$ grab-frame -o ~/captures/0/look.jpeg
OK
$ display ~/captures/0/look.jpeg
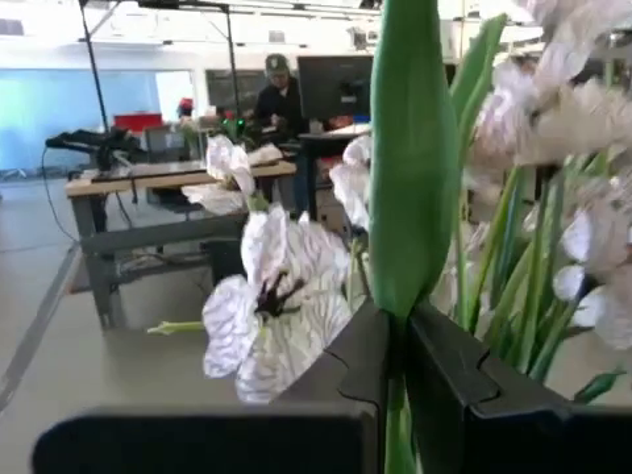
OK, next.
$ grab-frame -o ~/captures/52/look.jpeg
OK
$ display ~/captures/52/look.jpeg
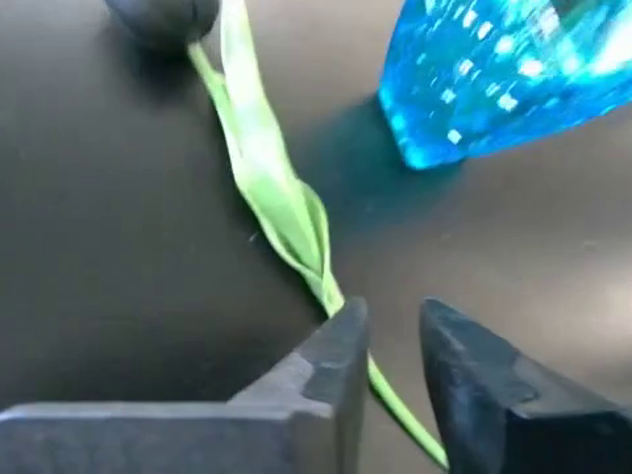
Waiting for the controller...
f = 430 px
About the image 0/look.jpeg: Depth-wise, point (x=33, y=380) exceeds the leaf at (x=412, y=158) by 7 feet.
